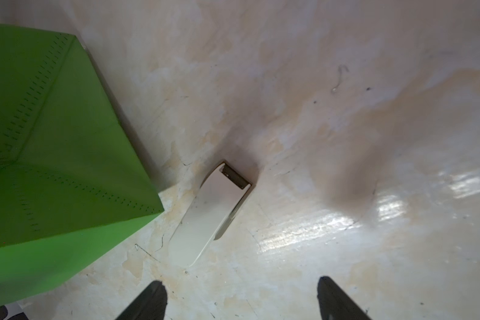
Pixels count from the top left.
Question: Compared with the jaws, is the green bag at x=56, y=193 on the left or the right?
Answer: left

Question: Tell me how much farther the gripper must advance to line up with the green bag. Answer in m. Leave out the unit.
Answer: 0.041

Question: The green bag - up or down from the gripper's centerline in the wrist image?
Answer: up

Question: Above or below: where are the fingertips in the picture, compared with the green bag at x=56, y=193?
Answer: below

